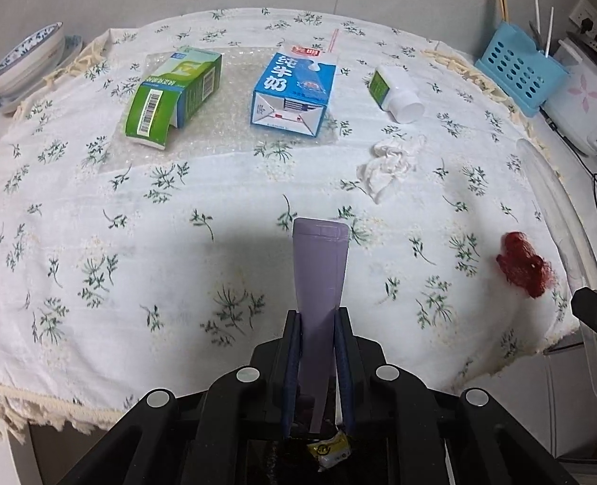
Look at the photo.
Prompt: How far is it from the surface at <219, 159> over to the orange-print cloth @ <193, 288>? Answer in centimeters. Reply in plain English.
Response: I don't see an orange-print cloth.

Prompt: Find the depth of the crumpled tissue. Answer in centimeters. Reply in plain English.
Response: Maybe 25.1 centimetres.

Prompt: I want to know how far the surface at <313, 382> is from the camera. Answer in centimeters. Reply in plain English.
Response: Roughly 11.5 centimetres from the viewpoint.

Prompt: What's the distance to the surface at <170, 248> from the camera position? Answer in centimeters. Reply in plain English.
Response: Depth: 20.6 centimetres.

Prompt: Do you see a green carton anywhere?
Response: Yes

Prompt: what is distance of the flattened purple tube to the camera
Answer in centimeters. Reply in plain English.
Response: About 13.0 centimetres from the camera.

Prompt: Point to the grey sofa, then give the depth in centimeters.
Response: This photo doesn't show any grey sofa.

Prompt: Point to a floral tablecloth.
Response: <129, 248>

